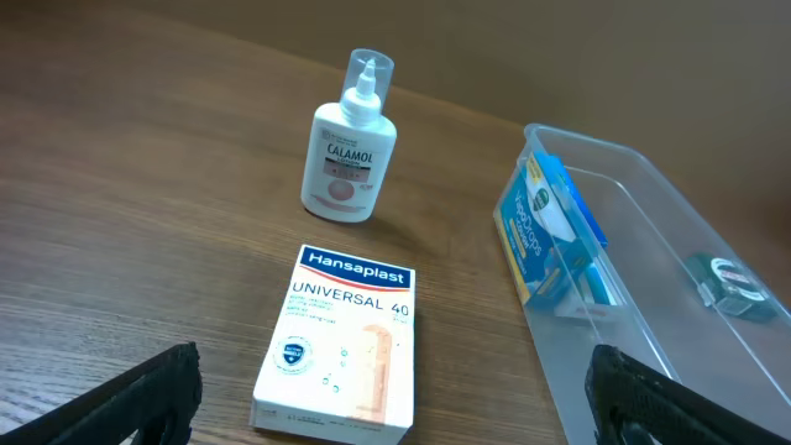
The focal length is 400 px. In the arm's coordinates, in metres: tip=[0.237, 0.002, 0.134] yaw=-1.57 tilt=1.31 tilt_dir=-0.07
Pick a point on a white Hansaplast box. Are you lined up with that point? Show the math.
White Hansaplast box: pixel (334, 393)
Spot straight below the gripper: below the image
Gap right in the image ≈ 0.001 m
Gap up in the image ≈ 0.046 m
Image right, in the arm's axes = (cos(yaw), sin(yaw)) = (cos(-1.57), sin(-1.57)) = (0.001, -1.000)
Image up, in the arm's axes = (-sin(yaw), cos(yaw)) = (1.000, 0.001)
Move = gap right · image right + gap up · image up = 0.001 · (0.001, -1.000) + 0.046 · (1.000, 0.001) = (0.046, -0.001) m
New position = tip + move = (0.237, 0.002) + (0.046, -0.001) = (0.283, 0.001) m
Length of the move = √(0.046² + (-0.001)²) = 0.046 m
Lined up (within 0.02 m)? 0.046 ≥ 0.02, so no
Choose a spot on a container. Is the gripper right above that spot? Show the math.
Container: pixel (714, 350)
Spot straight below the gripper: below the image
Gap right in the image ≈ 0.269 m
Gap up in the image ≈ 0.108 m
Image right, in the arm's axes = (cos(yaw), sin(yaw)) = (cos(-1.57), sin(-1.57)) = (0.001, -1.000)
Image up, in the arm's axes = (-sin(yaw), cos(yaw)) = (1.000, 0.001)
Move = gap right · image right + gap up · image up = 0.269 · (0.001, -1.000) + 0.108 · (1.000, 0.001) = (0.108, -0.269) m
New position = tip + move = (0.237, 0.002) + (0.108, -0.269) = (0.345, -0.267) m
Length of the move = √(0.108² + (-0.269)²) = 0.290 m
Lined up (within 0.02 m)? 0.290 ≥ 0.02, so no
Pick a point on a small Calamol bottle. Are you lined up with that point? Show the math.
Small Calamol bottle: pixel (352, 134)
Spot straight below the gripper: below the image
Gap right in the image ≈ -0.016 m
Gap up in the image ≈ 0.208 m
Image right, in the arm's axes = (cos(yaw), sin(yaw)) = (cos(-1.57), sin(-1.57)) = (0.001, -1.000)
Image up, in the arm's axes = (-sin(yaw), cos(yaw)) = (1.000, 0.001)
Move = gap right · image right + gap up · image up = -0.016 · (0.001, -1.000) + 0.208 · (1.000, 0.001) = (0.208, 0.016) m
New position = tip + move = (0.237, 0.002) + (0.208, 0.016) = (0.445, 0.018) m
Length of the move = √(0.208² + 0.016²) = 0.209 m
Lined up (within 0.02 m)? 0.209 ≥ 0.02, so no
